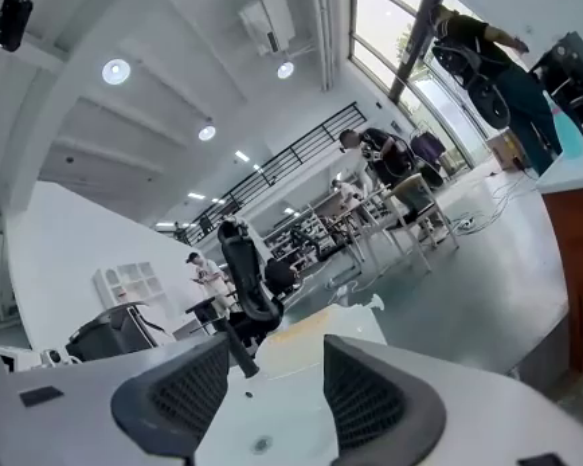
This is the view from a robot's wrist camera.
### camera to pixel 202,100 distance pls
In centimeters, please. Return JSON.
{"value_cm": 521.0}

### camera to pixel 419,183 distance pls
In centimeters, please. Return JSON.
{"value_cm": 151.0}

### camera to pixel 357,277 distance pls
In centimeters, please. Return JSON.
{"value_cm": 243.0}

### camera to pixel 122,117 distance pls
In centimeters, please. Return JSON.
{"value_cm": 392.7}

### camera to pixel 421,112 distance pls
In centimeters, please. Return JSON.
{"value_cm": 408.1}

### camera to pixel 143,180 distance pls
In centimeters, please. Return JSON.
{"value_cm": 635.4}

